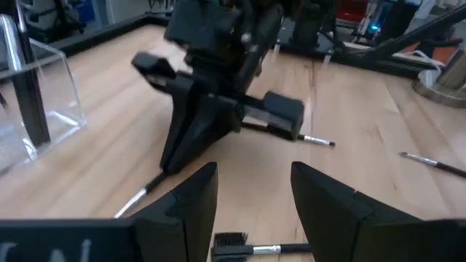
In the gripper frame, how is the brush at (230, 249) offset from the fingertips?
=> left by 1.3 cm; down by 8.1 cm; forward by 3.3 cm
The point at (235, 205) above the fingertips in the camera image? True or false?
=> false
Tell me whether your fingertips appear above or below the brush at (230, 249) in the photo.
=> above
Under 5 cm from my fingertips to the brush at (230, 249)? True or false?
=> false
